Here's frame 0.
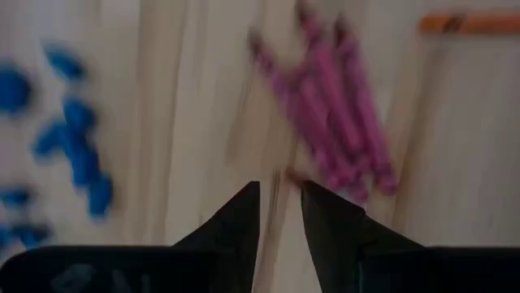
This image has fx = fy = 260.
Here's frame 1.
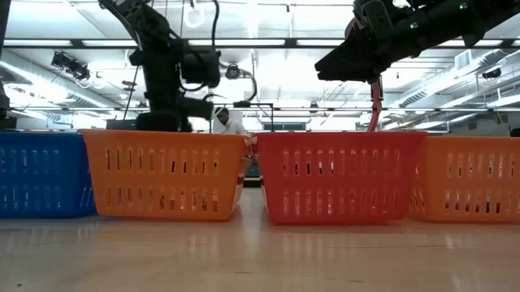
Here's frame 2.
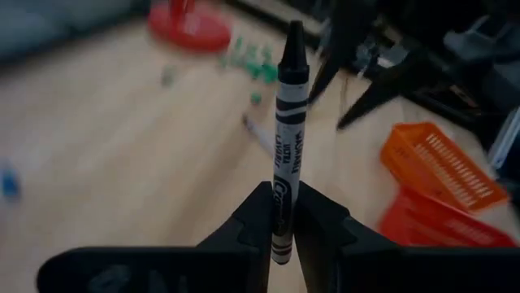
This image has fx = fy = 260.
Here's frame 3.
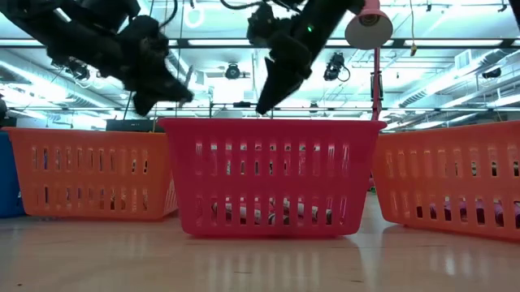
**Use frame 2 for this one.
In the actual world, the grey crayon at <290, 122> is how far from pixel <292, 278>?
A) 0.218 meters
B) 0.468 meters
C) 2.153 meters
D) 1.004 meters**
A

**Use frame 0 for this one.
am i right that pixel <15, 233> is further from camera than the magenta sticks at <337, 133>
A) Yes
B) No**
A

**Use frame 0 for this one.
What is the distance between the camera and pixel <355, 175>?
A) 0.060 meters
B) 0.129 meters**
B

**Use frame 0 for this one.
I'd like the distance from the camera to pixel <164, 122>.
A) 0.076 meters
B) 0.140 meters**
B

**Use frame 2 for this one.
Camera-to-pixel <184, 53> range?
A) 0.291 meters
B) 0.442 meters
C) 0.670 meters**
B

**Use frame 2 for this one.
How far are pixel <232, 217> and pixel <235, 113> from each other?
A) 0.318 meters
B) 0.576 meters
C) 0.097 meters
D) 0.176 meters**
A

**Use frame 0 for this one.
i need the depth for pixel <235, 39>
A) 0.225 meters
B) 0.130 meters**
B

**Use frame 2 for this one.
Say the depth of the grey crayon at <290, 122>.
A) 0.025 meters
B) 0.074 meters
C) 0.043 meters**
B

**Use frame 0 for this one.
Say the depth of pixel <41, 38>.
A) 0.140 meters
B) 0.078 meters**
A

